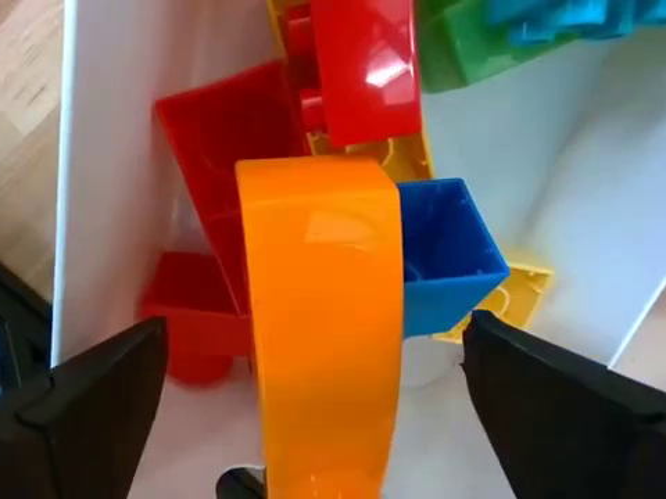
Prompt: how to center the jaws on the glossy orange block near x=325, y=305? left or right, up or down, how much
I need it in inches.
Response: right: 0.0, up: 0.6

